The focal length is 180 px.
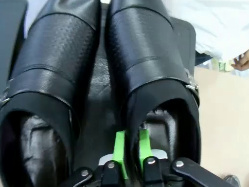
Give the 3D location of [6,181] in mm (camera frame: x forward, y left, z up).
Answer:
(120, 108, -80)

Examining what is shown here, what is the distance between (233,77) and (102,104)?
1.100ft

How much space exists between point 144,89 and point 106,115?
0.317 feet

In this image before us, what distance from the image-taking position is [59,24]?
0.15m

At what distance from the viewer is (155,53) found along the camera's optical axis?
13.5 centimetres

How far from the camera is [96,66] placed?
0.674ft

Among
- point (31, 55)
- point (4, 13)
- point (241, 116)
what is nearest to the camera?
point (31, 55)

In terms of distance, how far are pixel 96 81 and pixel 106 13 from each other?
8.4 centimetres

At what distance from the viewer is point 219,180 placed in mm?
74

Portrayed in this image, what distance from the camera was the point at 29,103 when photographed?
4.31 inches

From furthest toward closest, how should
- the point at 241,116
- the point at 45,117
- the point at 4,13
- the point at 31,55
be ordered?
1. the point at 241,116
2. the point at 4,13
3. the point at 31,55
4. the point at 45,117

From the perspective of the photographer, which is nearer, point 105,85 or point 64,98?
point 64,98

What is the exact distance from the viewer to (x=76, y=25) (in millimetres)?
156

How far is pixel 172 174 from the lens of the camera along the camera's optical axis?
8.7cm

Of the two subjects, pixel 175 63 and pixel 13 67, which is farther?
pixel 13 67

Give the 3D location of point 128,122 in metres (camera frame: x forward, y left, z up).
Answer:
(0.124, -0.003, -0.021)

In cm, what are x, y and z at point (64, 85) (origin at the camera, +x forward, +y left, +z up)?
(13.3, 4.7, 0.6)

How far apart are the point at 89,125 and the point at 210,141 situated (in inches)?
9.95

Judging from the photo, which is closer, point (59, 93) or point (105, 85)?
point (59, 93)

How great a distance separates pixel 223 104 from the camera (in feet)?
1.13

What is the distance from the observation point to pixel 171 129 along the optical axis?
0.14 metres

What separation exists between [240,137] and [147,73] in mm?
349
